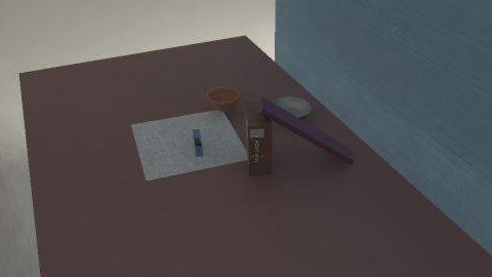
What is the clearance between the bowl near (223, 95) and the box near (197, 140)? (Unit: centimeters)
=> 13
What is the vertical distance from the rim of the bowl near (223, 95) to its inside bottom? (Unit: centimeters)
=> 3
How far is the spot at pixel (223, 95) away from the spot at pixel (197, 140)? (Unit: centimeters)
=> 26
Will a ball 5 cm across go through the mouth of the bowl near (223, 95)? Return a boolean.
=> True
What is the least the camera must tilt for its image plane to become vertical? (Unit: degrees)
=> 33
